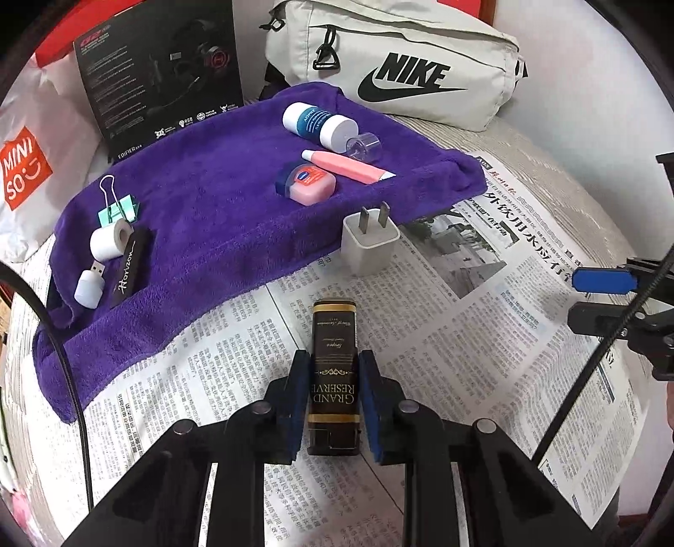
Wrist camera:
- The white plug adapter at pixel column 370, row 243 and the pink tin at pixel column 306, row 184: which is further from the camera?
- My answer is the pink tin.
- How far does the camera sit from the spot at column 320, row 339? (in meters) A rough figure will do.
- Roughly 0.12 m.
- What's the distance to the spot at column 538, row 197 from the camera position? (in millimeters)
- Maybe 213 mm.
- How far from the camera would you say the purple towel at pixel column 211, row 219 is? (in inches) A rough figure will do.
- The purple towel at pixel column 211, row 219 sits about 7 in away.
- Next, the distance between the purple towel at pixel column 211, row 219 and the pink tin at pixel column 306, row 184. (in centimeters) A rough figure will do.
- The distance is about 8 cm.
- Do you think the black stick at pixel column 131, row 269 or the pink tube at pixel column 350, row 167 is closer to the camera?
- The nearer one is the black stick.
